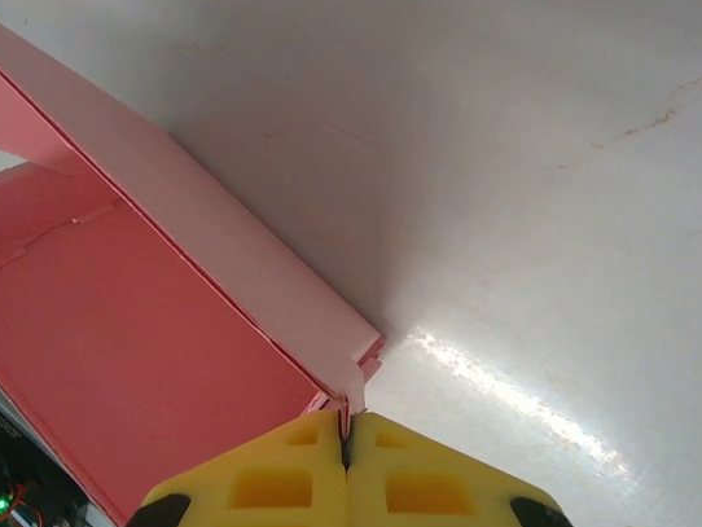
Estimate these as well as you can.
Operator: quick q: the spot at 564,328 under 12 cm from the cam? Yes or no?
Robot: No.
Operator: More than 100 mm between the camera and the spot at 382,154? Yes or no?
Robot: Yes.
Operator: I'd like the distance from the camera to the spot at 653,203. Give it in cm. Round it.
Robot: In this image, the depth of the spot at 653,203 is roughly 16 cm.
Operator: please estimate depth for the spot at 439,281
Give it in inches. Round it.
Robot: The range from the camera to the spot at 439,281 is 8 in.
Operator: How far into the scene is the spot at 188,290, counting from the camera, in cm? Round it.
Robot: Seen from the camera, the spot at 188,290 lies at a depth of 22 cm.
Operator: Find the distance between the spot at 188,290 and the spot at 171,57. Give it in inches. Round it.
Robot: Taking depth into account, the spot at 188,290 and the spot at 171,57 are 4 in apart.
